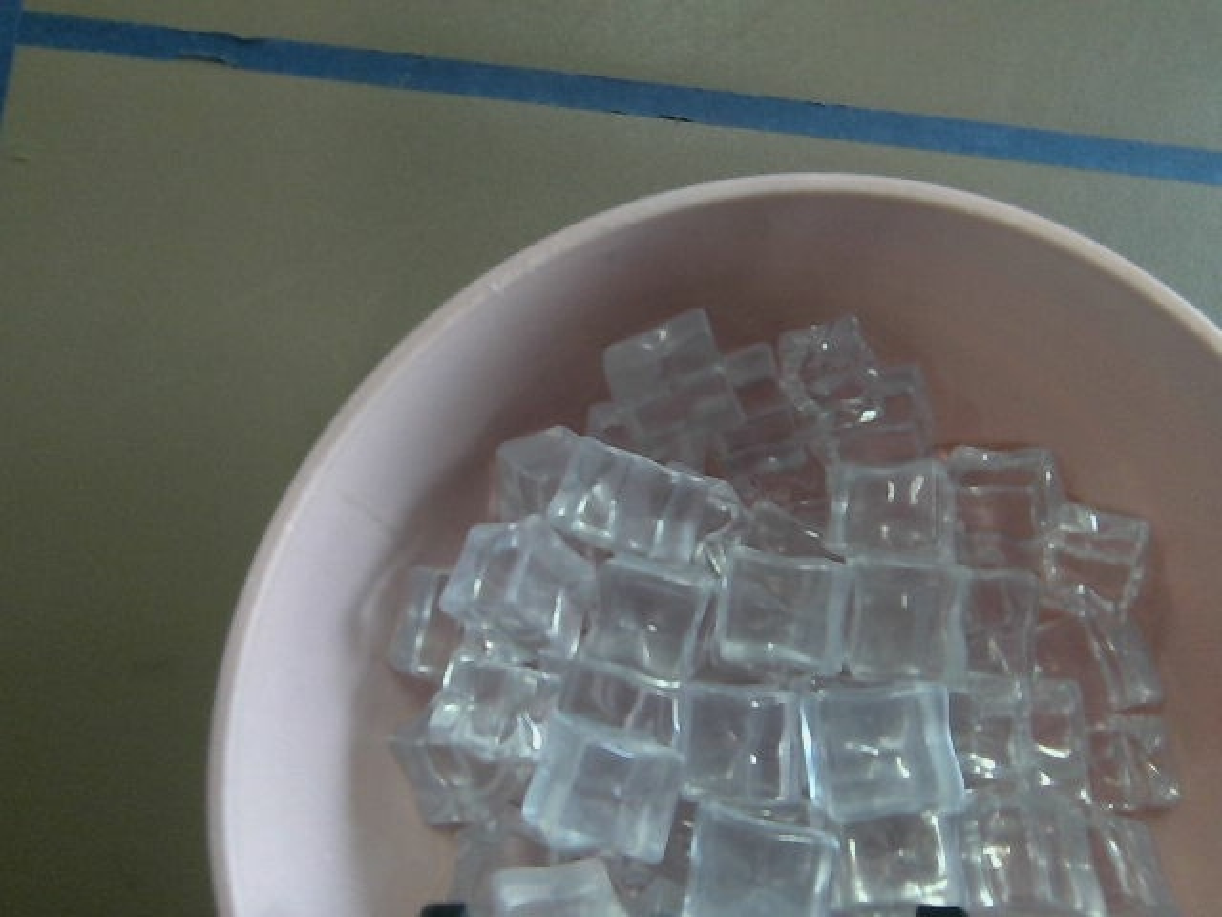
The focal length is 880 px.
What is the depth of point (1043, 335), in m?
0.175
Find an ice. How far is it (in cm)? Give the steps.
Pixel: (757, 868)
Opposite edges: (692, 858), (830, 877)
Span in pixels = sqrt((830 - 692)^2 + (877 - 858)^2) = 139 px
Actual span: about 2.6 cm
Distance = focal length * actual span / span in pixels = 880 * 2.6 / 139 = 16.5 cm
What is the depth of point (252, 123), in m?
0.248
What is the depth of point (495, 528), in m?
0.187
